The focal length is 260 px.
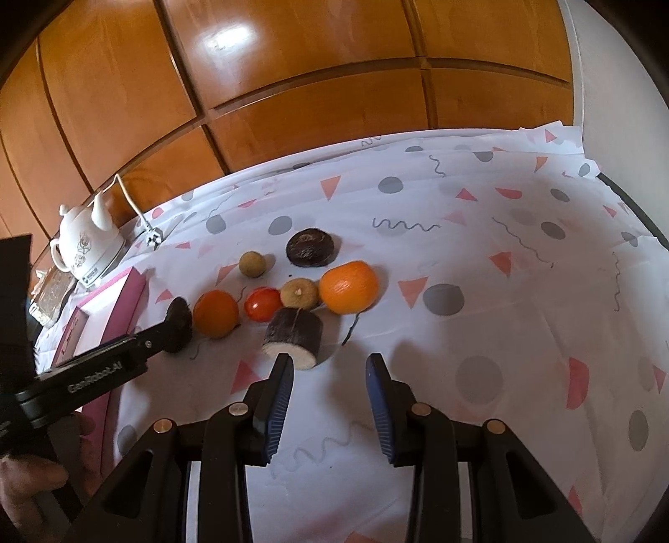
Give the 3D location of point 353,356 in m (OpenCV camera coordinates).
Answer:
(0.015, 0.041, 0.159)

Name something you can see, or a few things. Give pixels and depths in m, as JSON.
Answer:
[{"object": "patterned tablecloth", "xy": [522, 313], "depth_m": 0.142}]

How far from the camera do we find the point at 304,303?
183 millimetres

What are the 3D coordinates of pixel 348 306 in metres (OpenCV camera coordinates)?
(0.013, 0.010, 0.170)

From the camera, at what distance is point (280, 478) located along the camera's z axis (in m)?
0.113

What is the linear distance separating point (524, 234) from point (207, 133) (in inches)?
19.67

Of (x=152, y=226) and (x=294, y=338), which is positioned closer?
(x=294, y=338)

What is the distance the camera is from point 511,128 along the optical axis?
325mm

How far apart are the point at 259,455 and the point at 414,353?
115mm

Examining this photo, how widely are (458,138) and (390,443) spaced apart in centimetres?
45.2

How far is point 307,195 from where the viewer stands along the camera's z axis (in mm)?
295

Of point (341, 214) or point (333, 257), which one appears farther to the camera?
point (341, 214)

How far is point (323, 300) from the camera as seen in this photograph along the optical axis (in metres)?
0.178

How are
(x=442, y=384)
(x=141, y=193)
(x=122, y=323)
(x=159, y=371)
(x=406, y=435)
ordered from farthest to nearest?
1. (x=141, y=193)
2. (x=122, y=323)
3. (x=159, y=371)
4. (x=442, y=384)
5. (x=406, y=435)

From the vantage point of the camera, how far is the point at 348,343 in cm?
16.7

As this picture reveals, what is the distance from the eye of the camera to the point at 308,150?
0.381 meters

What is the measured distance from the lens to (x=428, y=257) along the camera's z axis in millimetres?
203

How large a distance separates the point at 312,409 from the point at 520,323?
14.8 cm
